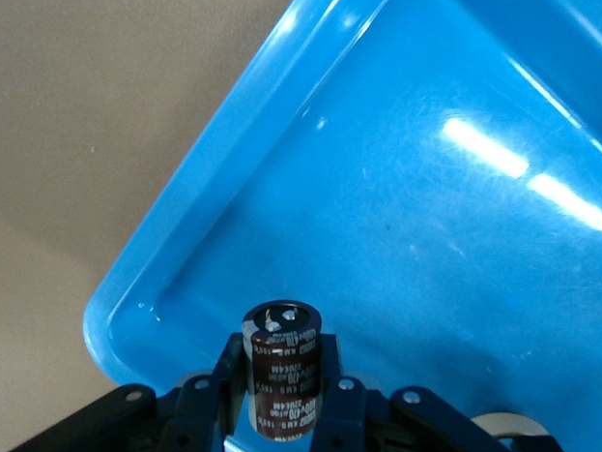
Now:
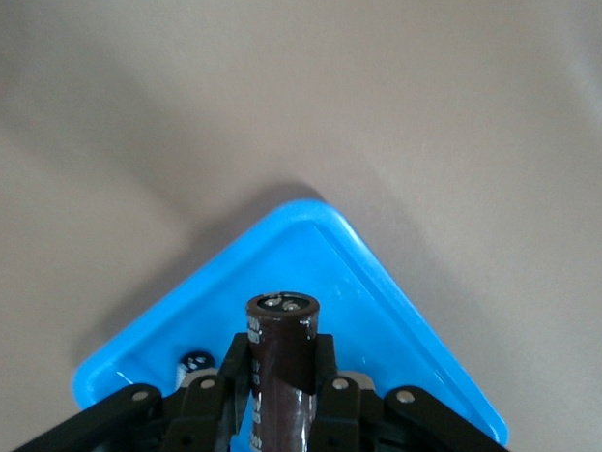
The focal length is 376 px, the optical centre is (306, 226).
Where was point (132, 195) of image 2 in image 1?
[112, 5]
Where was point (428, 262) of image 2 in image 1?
out of view
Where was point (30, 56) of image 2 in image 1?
out of view
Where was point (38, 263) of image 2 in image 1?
[13, 159]
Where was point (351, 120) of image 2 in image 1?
out of view
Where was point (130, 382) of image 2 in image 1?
[179, 334]
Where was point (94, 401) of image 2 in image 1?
[123, 361]
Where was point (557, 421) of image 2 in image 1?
out of view
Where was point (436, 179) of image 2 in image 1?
out of view
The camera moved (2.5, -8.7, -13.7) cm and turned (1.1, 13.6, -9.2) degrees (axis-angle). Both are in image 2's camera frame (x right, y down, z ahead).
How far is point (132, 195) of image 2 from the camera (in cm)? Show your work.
Same point in image 1: (112, 5)
Lens distortion: small
Corrected for the turn = (112, 5) rotated by (-1.1, -13.6, 9.2) degrees = (31, -59)
Disparity in y = -59 - 195 = -254 px
Pixels from centre = -59 - 226 = -285 px
Depth = (focal length × move down - pixels from centre × move ahead) / disparity = (376 × (-8.7) - (-285) × (-13.7)) / (-254) = (-3271.2 - 3904.5) / (-254) = -7175.7 / (-254) = 28.3 cm
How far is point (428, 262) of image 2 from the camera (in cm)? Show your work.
Same point in image 1: out of view, so can't triangulate
Depth ≈ 31.9 cm
